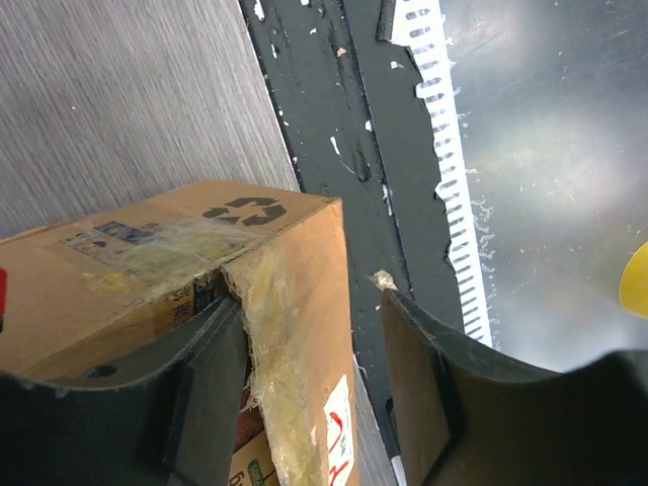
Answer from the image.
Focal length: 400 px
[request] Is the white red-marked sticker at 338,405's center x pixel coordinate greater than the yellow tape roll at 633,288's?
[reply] No.
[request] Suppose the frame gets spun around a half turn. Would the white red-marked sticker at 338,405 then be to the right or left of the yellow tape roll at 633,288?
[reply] Right.
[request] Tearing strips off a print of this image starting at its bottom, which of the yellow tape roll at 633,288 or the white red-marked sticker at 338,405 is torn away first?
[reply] The white red-marked sticker.
